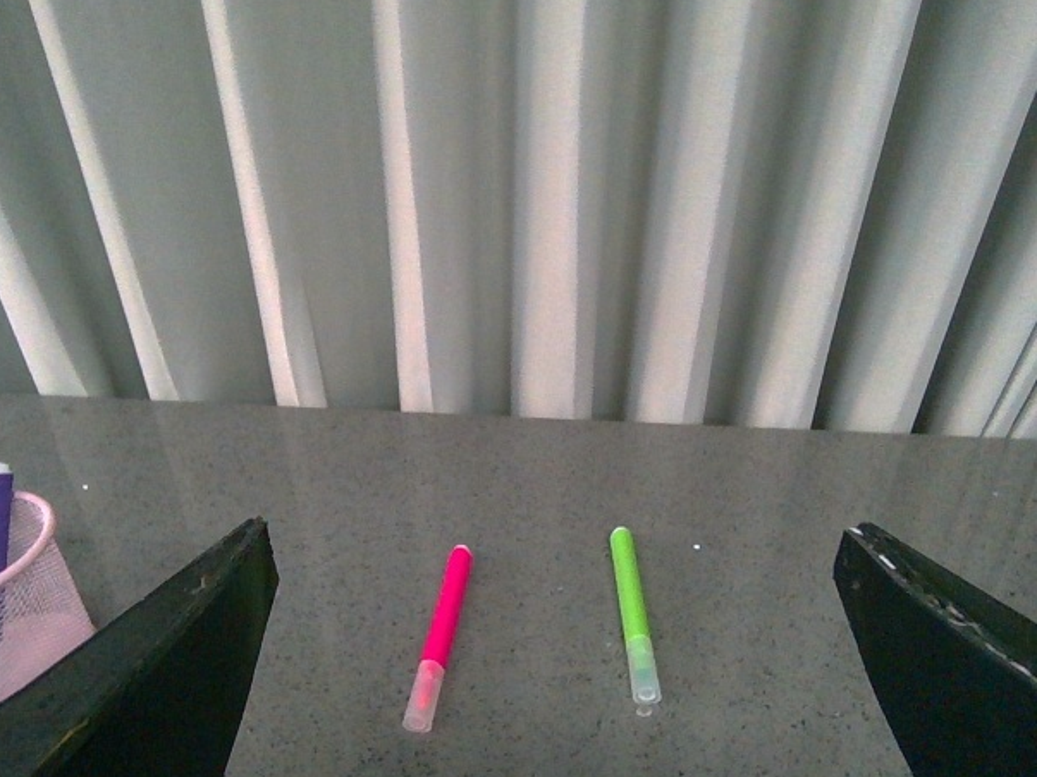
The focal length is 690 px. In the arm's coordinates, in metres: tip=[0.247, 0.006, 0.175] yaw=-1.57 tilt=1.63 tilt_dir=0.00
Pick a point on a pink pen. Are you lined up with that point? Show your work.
Pink pen: pixel (439, 628)
Spot straight below the gripper: below the image
Error right in the image ≈ -0.044 m
Error up in the image ≈ 0.222 m
Image right, in the arm's axes = (cos(yaw), sin(yaw)) = (cos(-1.57), sin(-1.57)) = (0.001, -1.000)
Image up, in the arm's axes = (-sin(yaw), cos(yaw)) = (1.000, 0.001)
Move = error right × image right + error up × image up = -0.044 × (0.001, -1.000) + 0.222 × (1.000, 0.001) = (0.222, 0.044) m
Goal = tip + move = (0.247, 0.006) + (0.222, 0.044) = (0.469, 0.050) m
Distance to move = √(0.222² + 0.044²) = 0.226 m
Lined up (within 0.02 m)? 0.226 ≥ 0.02, so no
